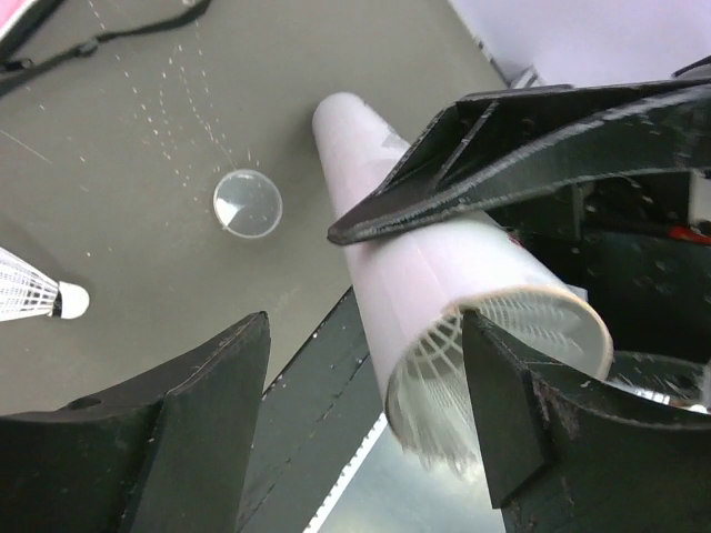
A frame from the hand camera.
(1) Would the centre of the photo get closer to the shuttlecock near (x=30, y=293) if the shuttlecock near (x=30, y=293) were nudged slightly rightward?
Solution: yes
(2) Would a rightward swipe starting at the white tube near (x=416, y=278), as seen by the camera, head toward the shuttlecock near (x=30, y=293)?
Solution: no
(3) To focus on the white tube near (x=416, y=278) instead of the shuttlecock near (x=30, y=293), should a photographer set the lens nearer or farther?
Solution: nearer
